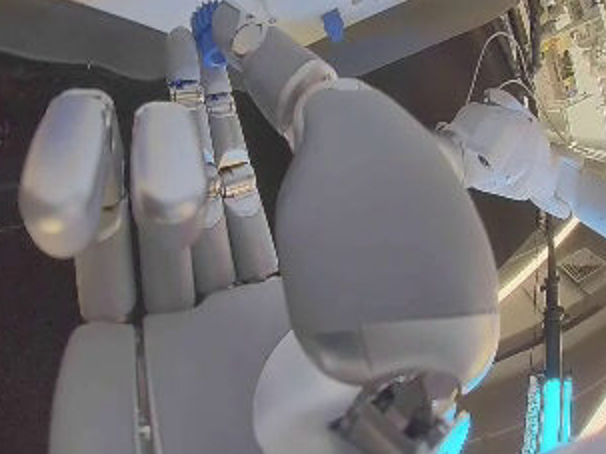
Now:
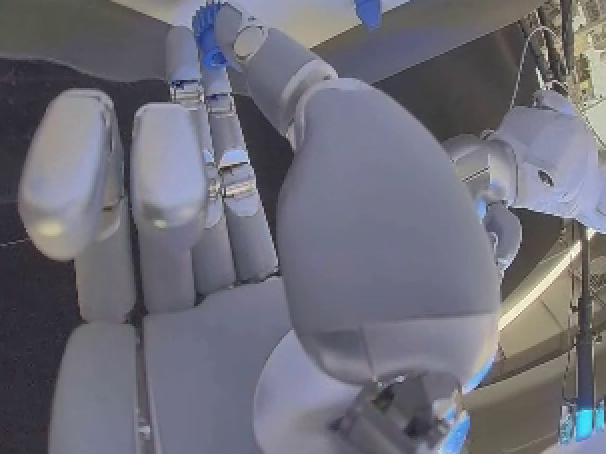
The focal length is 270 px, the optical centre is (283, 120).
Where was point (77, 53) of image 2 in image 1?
[115, 58]
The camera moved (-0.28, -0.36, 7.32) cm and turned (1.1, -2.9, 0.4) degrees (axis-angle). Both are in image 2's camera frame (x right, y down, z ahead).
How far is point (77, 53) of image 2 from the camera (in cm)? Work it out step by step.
In image 1: (115, 58)
Lens distortion: too large to triangulate
Depth ≈ 14.6 cm
